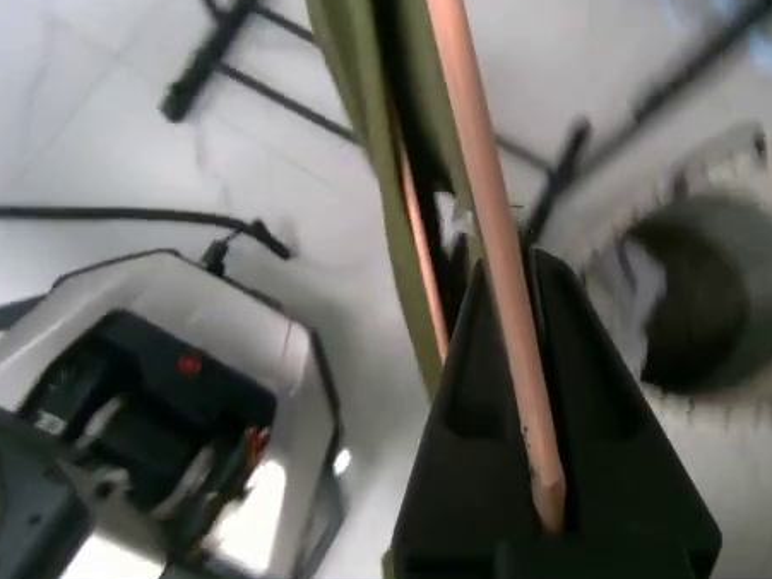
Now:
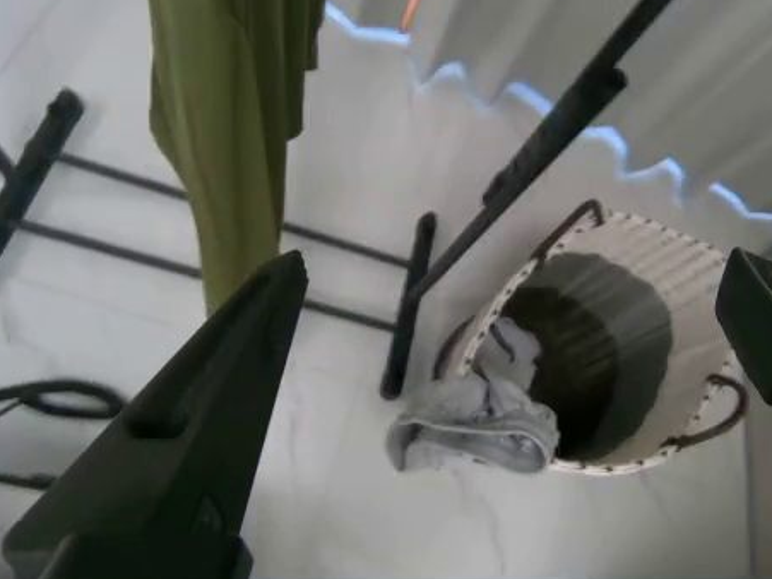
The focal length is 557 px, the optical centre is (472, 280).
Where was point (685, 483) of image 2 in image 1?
out of view
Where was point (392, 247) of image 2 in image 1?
[536, 145]
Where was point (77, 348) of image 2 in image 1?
[247, 183]
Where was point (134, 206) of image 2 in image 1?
[311, 64]
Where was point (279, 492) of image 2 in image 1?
[387, 349]
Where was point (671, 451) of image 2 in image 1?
[768, 412]
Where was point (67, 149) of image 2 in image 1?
[267, 4]
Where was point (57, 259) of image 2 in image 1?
[243, 102]
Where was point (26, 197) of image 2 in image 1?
[226, 41]
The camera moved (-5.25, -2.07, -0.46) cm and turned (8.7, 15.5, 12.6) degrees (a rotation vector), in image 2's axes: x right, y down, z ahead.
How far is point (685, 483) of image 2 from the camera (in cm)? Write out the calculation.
In image 1: out of view, so can't triangulate
Depth: about 127.0 cm
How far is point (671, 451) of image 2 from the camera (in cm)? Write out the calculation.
In image 1: (768, 412)
Lens distortion: small
Without the rotation = (768, 412) rotated by (-8.7, -15.5, -12.6) degrees = (632, 437)
Disparity in x = 632 - 671 = -39 px
Pixels from centre = 632 - 472 = 160 px
Depth = (focal length * move right - pixels from centre * move ahead) / disparity = (557 * (-5.25) - 160 * (-0.46)) / (-39) = (-2924.25 - (-73.6)) / (-39) = -2850.65 / (-39) = 73.1 cm
